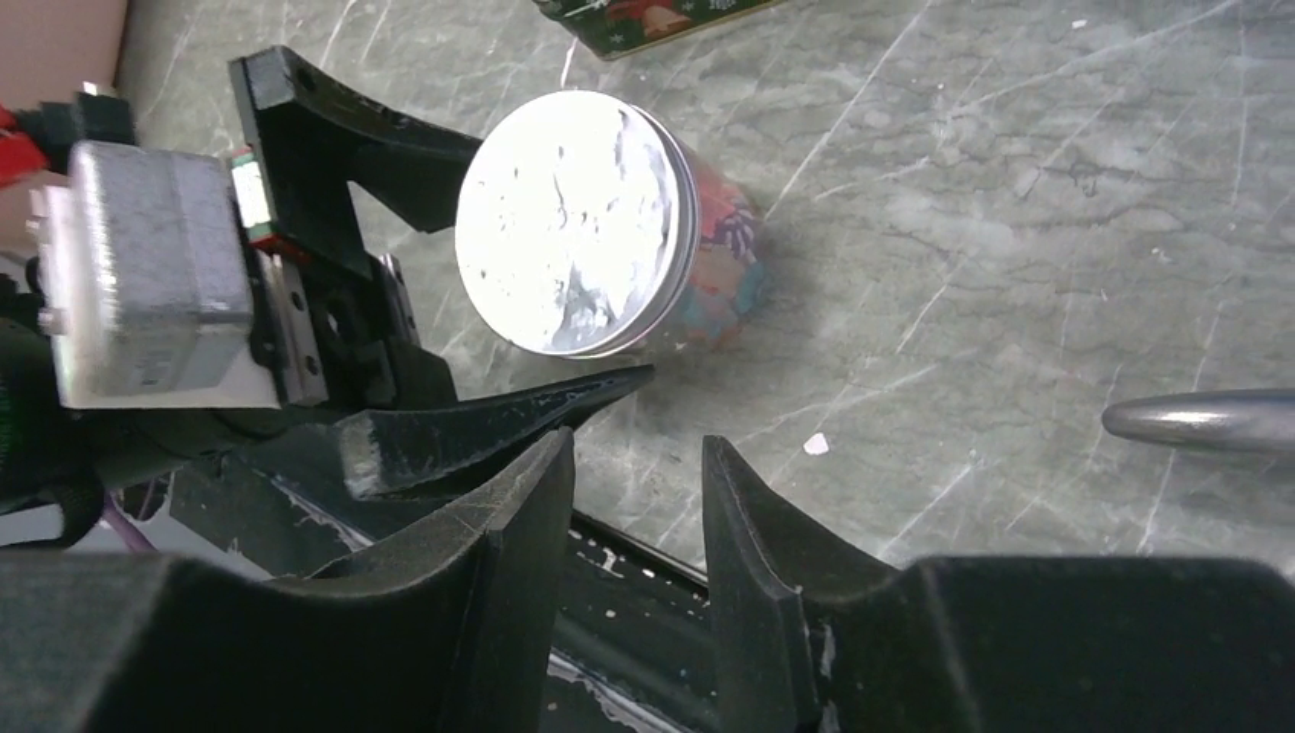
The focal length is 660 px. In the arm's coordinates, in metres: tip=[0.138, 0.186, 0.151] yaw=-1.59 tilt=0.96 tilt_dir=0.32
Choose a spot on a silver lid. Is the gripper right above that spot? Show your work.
Silver lid: pixel (568, 202)
Spot straight below the gripper: (796, 410)
Offset right in the picture: about -0.043 m
Offset up in the picture: about 0.068 m
Picture right, in the arm's axes = (cos(yaw), sin(yaw)) = (cos(-1.59), sin(-1.59)) = (-0.019, -1.000)
Picture up, in the arm's axes = (-sin(yaw), cos(yaw)) = (1.000, -0.019)
Move = offset right * picture right + offset up * picture up = -0.043 * (-0.019, -1.000) + 0.068 * (1.000, -0.019) = (0.069, 0.042) m
Goal = tip + move = (0.138, 0.186) + (0.069, 0.042) = (0.207, 0.228) m
Distance to move = sqrt(0.069^2 + 0.042^2) = 0.081 m
Lined up (within 0.02 m)? 0.081 >= 0.02, so no
